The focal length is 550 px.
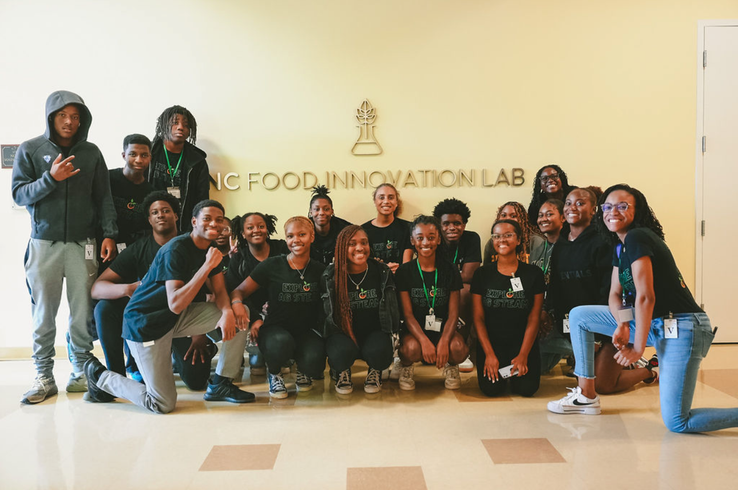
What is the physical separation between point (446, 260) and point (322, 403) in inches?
49.0

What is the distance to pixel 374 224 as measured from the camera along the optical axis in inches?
178

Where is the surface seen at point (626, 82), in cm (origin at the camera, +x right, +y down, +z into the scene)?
(226, -143, 482)

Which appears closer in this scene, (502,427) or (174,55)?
(502,427)

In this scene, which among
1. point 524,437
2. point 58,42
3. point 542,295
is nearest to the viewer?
point 524,437

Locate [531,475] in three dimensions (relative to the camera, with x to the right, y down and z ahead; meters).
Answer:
(0.67, 0.95, 2.26)

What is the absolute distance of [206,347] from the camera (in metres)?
3.67

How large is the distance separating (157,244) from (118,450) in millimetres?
1415

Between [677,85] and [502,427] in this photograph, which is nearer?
[502,427]

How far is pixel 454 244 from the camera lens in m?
4.32

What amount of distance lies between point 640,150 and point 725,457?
3105 mm

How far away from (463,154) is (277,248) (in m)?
1.87

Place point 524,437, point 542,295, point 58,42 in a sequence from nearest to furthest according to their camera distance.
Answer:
1. point 524,437
2. point 542,295
3. point 58,42

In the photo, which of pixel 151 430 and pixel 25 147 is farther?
pixel 25 147

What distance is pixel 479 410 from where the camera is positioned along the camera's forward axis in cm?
316

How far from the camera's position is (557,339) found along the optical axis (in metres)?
3.78

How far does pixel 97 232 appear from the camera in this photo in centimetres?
378

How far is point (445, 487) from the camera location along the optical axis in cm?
216

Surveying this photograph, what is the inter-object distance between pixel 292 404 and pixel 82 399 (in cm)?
135

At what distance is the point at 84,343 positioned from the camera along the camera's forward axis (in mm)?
3576

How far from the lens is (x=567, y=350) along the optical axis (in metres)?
3.74

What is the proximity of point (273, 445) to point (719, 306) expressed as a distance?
13.8 feet

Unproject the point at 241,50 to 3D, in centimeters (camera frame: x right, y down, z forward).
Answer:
(-111, -168, 476)
